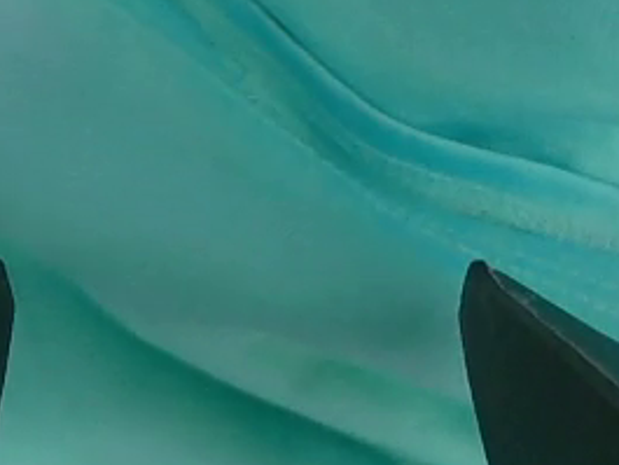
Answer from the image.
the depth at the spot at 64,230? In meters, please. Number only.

0.186

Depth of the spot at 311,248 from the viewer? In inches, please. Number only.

7.0

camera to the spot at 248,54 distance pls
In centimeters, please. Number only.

18.0

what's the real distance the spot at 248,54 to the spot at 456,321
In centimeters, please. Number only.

6.6

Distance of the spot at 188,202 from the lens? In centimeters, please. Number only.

18.0

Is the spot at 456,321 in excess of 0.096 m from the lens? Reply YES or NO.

YES

